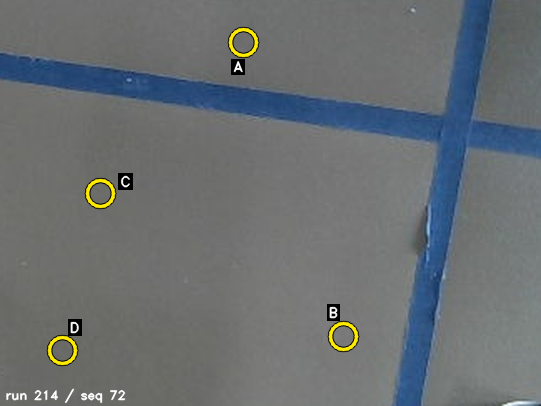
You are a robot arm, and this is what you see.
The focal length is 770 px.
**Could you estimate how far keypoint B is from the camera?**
Maybe 11.4 in.

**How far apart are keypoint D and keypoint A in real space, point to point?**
I get 5.4 in.

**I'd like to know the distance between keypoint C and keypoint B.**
~4.2 in

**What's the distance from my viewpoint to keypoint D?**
Maybe 11.4 in.

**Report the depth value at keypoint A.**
About 11.4 in.

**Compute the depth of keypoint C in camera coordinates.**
Close to 11.4 in.

